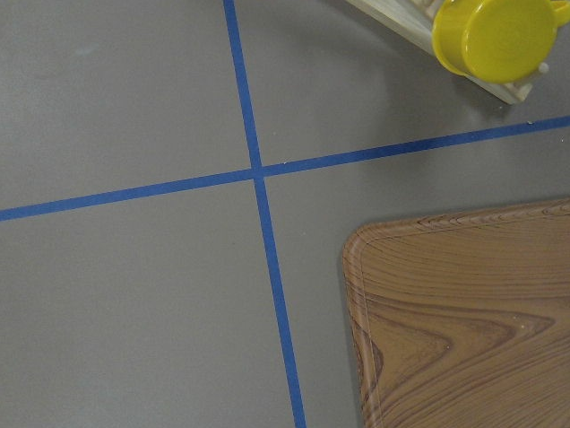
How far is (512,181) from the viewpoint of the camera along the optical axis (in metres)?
0.395

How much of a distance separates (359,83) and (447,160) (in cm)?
11.1

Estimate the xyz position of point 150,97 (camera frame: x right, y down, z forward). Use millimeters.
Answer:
(-127, -110, 392)

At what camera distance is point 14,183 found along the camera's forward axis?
1.269 feet

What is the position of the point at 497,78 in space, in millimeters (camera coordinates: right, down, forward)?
(158, -101, 310)

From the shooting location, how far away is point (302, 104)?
1.297ft

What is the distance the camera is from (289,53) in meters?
0.397

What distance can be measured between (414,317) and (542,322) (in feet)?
0.385

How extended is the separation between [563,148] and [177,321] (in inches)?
15.81

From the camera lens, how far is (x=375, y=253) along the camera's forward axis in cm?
37.6

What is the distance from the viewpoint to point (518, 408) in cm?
37.1

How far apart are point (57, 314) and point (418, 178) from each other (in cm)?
35.9

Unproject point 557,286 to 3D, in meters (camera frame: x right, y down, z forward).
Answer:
(0.248, 0.066, 0.377)

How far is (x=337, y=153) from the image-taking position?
394 millimetres

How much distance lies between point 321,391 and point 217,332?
0.111 m

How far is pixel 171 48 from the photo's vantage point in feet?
1.296

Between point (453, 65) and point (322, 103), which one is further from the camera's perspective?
point (322, 103)

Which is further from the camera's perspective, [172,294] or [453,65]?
[172,294]

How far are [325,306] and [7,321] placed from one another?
0.295 m

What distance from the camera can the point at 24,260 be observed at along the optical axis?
38.5cm

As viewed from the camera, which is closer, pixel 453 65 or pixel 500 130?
pixel 453 65
